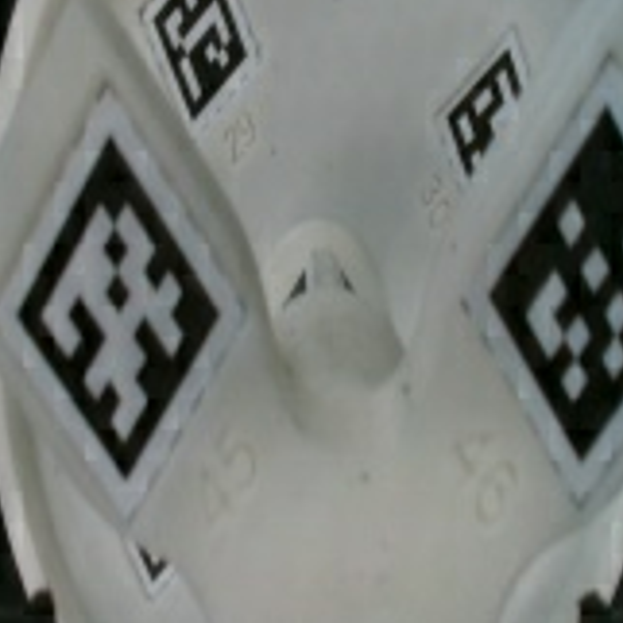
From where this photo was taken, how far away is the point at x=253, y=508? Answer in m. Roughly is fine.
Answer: Roughly 0.09 meters.
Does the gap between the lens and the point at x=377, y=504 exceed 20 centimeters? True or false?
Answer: False
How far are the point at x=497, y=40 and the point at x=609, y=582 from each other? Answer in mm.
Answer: Around 102 millimeters.
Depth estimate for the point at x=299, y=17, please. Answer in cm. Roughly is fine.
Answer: Close to 18 centimeters.
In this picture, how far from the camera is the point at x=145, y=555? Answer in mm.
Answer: Estimated at 204 millimeters.
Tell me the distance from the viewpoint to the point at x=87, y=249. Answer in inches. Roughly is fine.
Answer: It's 3 inches away.
